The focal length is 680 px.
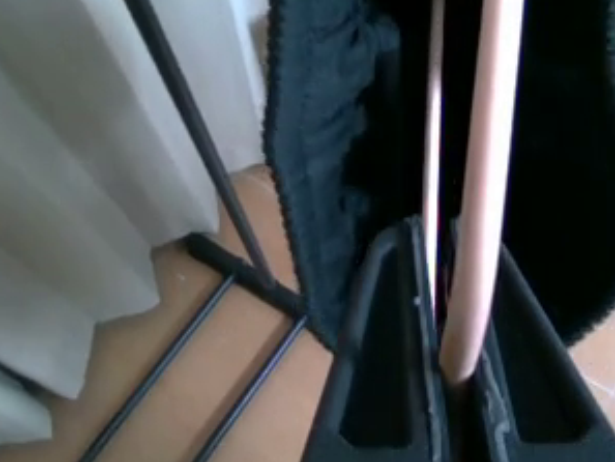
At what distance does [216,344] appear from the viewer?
4.027 ft

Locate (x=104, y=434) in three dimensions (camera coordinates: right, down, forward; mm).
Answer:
(-340, 346, 1167)

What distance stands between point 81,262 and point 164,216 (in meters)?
0.202

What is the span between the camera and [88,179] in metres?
1.049

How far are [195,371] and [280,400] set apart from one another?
16.3 cm

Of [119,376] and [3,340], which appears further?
[119,376]

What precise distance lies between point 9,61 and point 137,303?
0.493m

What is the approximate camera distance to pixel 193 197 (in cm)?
120.2

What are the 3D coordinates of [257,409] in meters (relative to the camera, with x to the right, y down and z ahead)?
(-0.083, 0.308, 1.162)

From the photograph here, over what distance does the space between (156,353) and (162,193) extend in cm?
29.0

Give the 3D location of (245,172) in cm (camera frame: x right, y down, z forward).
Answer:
(-12.1, -11.6, 140.3)

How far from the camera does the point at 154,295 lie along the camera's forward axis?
1227 mm

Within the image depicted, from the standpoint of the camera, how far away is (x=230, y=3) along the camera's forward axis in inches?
40.54

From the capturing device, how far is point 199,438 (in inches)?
45.18

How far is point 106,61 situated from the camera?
0.887 m

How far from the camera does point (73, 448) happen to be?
116.9cm

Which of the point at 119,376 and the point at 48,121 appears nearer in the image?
the point at 48,121

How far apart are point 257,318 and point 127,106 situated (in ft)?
1.499

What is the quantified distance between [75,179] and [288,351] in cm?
45.6

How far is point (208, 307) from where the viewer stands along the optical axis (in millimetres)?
1253
